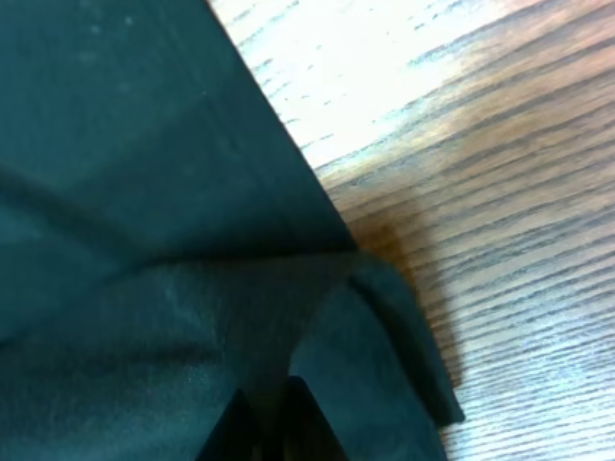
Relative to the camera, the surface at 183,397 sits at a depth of 19 centimetres.
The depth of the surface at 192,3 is 16 centimetres.
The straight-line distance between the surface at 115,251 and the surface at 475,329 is 14 centimetres.
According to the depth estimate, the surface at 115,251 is 19 centimetres from the camera.
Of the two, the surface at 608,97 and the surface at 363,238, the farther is the surface at 363,238.
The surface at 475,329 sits 18 centimetres from the camera.
